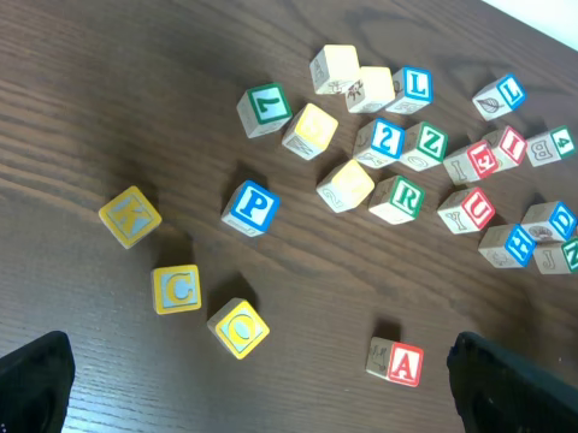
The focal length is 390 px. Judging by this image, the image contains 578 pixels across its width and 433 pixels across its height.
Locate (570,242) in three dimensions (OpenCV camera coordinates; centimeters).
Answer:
(27.5, 2.5, 40.3)

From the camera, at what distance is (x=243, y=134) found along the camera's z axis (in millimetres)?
322

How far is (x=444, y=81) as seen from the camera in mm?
417

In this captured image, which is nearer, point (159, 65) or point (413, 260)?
point (159, 65)

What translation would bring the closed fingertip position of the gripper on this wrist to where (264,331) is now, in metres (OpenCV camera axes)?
(-0.009, 0.047, 0.179)

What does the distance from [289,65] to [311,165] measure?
93 mm

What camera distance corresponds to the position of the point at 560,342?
422 millimetres

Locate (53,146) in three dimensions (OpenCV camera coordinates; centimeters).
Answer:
(-16.8, -5.0, 26.5)

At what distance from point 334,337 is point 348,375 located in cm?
3.4

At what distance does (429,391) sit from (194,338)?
215mm

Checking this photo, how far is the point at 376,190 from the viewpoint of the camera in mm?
357

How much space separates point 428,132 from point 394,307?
157 millimetres

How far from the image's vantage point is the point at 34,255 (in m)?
0.251

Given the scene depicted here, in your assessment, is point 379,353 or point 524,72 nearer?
point 379,353

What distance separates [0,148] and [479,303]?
1.395 feet

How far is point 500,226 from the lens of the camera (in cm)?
39.4

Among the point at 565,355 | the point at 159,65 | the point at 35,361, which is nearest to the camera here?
the point at 35,361

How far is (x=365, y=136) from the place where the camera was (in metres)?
0.347

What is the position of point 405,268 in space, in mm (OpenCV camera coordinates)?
(104, 47, 363)

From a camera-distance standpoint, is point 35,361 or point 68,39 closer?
point 35,361

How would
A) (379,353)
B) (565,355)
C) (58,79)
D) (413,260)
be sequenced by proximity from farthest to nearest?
(565,355)
(413,260)
(379,353)
(58,79)

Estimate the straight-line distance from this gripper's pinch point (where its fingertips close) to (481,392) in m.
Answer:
0.049

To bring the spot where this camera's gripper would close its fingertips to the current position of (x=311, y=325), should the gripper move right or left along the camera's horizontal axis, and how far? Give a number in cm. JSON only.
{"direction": "right", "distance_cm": 2.6}

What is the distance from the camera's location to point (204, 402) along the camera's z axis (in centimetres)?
27.9

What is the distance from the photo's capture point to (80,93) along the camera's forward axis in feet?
0.910

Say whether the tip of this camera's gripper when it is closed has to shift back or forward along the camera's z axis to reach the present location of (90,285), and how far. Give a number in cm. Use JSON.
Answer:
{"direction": "forward", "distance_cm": 16.7}

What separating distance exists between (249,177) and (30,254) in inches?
6.62
